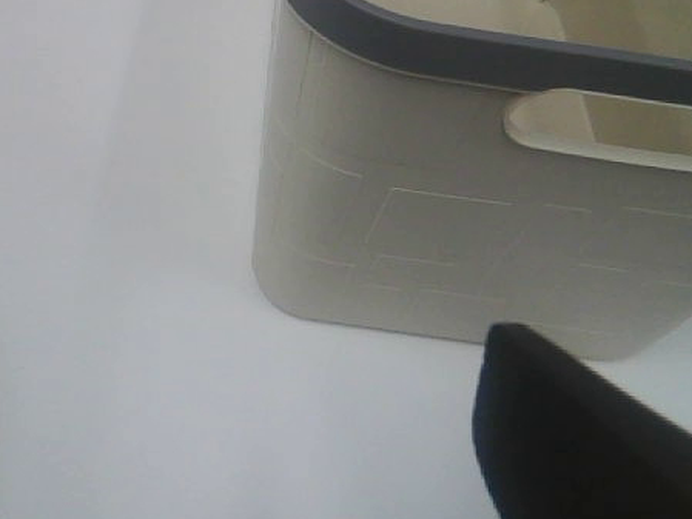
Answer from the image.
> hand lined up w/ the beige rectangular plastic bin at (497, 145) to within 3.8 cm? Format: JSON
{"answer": false}
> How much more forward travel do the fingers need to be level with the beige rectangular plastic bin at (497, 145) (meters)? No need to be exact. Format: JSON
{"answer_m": 0.15}
